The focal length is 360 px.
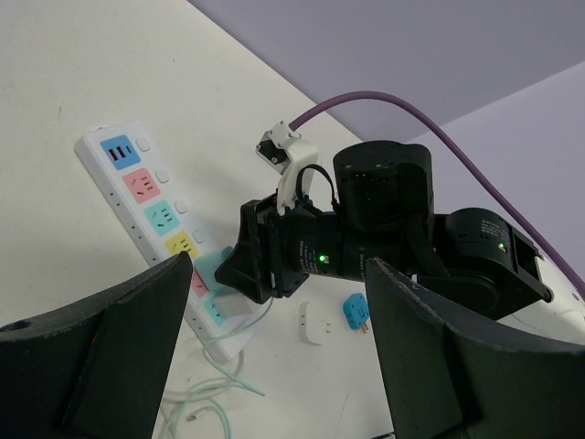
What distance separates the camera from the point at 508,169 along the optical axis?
2.663ft

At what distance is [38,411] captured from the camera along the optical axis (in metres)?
0.065

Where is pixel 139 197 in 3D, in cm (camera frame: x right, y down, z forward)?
(-16.6, -2.7, 39.1)

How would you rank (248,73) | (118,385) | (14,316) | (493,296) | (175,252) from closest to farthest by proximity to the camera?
(118,385), (493,296), (14,316), (175,252), (248,73)

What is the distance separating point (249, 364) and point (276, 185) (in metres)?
0.299

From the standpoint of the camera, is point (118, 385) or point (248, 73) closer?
point (118, 385)

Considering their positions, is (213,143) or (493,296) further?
(213,143)

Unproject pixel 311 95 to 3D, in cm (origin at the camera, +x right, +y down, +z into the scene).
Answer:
(4.6, -28.6, 80.9)

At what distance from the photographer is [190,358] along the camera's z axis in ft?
1.354

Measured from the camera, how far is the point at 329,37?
26.31 inches

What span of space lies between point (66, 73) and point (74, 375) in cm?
43.2

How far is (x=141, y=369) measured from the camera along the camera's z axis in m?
0.103

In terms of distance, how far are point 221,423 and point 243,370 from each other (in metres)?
0.067

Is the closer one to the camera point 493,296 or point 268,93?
point 493,296

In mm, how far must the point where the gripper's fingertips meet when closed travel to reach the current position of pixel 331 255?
164

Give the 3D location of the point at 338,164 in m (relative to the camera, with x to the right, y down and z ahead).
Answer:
(0.035, -0.042, 0.262)

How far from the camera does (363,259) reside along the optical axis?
293 mm

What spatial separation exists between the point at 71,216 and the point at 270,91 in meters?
0.459

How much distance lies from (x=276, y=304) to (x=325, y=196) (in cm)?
28.2

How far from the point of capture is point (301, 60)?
717mm

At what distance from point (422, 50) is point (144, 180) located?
605 millimetres

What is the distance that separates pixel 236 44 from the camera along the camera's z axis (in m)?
0.654

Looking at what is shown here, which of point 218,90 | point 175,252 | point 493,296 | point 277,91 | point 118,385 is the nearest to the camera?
point 118,385

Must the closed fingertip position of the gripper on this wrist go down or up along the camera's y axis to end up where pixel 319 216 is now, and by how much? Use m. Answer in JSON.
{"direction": "up", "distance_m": 0.023}

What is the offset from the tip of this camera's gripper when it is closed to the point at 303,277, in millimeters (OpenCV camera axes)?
(18, 39, 215)

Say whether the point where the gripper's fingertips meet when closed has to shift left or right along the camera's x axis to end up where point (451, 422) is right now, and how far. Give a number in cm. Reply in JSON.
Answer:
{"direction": "right", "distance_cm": 3.9}

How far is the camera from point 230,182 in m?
0.547
